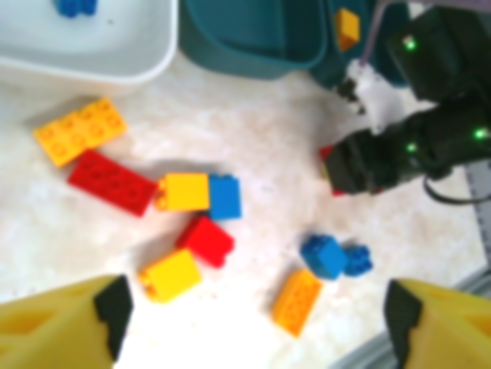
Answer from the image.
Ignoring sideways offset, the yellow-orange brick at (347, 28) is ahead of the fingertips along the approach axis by 40.1 cm.
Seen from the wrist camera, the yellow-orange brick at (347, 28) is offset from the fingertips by 12.0 cm to the right.
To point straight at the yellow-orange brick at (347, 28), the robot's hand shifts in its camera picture up.
